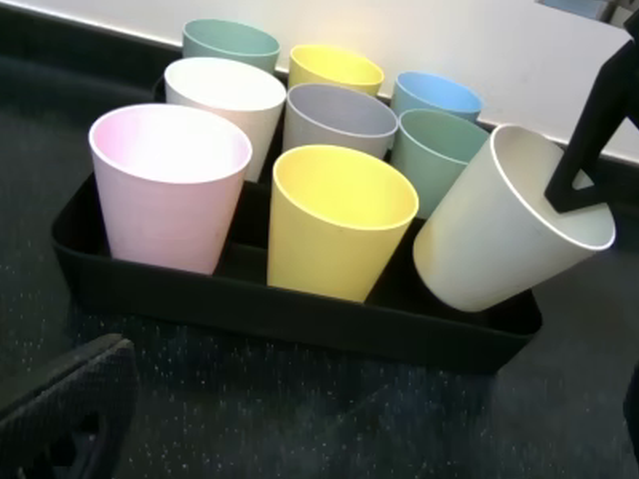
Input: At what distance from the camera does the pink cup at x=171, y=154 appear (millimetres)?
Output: 304 millimetres
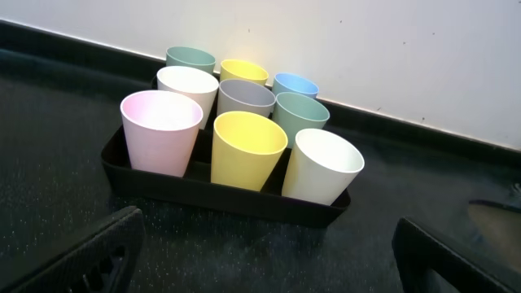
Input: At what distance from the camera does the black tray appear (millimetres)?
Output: 285 millimetres
